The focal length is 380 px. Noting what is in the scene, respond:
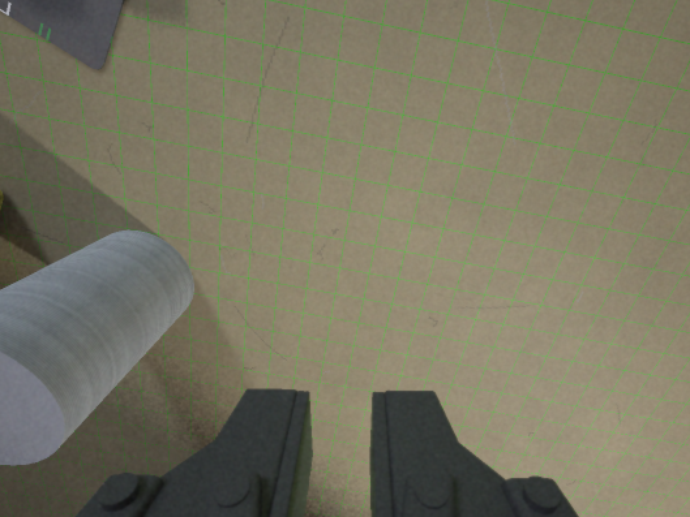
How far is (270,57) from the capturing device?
4.95 inches

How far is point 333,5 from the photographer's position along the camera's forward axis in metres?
0.118

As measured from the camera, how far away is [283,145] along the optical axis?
0.136 m

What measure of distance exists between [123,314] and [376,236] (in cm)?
8.8

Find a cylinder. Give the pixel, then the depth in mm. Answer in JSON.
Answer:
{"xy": [59, 345], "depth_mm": 99}

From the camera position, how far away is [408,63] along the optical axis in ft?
0.401

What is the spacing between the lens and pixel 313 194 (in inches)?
5.59

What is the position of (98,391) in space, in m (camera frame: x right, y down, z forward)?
(-0.068, 0.037, 0.108)

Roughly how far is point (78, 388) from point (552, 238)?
158mm

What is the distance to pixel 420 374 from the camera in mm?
170

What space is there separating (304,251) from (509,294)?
3.36 inches

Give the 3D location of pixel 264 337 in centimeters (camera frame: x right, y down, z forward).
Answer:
(-3.5, 3.6, 16.9)

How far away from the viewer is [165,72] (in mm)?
131

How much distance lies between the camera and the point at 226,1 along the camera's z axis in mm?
121
